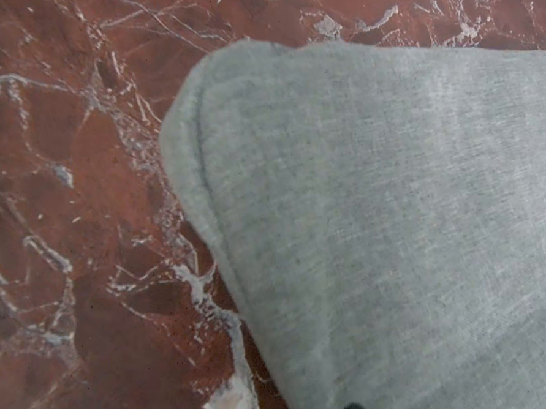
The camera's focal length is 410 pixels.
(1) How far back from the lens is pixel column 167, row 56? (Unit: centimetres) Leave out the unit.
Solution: 19.7
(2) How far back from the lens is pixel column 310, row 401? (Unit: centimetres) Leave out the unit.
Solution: 13.2
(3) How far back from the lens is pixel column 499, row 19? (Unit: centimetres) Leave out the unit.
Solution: 28.0
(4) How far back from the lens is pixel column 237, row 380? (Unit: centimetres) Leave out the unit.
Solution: 17.3
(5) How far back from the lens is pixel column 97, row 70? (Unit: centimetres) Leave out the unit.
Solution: 18.6
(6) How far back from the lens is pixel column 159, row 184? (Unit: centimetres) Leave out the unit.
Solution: 18.2
